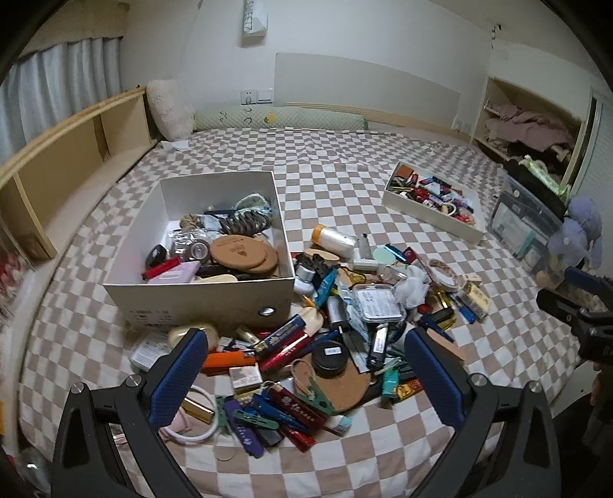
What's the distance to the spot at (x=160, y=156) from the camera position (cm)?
I'd say 73.5 cm.
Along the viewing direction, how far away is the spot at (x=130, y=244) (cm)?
It's roughly 31.0 cm from the lens.
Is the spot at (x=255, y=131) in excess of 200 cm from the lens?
no
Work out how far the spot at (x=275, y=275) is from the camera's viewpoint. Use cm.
I'd estimate 39.8 cm.
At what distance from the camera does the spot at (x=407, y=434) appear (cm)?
Roughly 23.1 cm.
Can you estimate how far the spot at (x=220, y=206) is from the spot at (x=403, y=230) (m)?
Straight line: 0.446 m.
